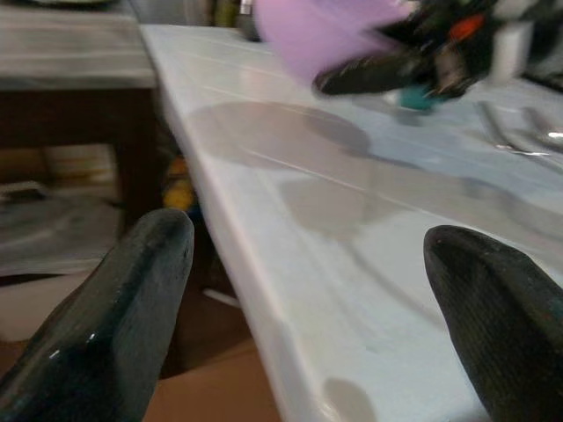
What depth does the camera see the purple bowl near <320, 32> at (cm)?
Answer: approximately 23.4 centimeters
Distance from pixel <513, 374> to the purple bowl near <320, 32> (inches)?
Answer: approximately 8.8 inches
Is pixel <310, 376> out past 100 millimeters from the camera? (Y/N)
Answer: Y
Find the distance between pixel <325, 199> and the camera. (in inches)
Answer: approximately 9.1 inches
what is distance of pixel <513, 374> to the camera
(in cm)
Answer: approximately 6.5 centimeters
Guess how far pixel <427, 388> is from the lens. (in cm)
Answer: approximately 13.1 centimeters
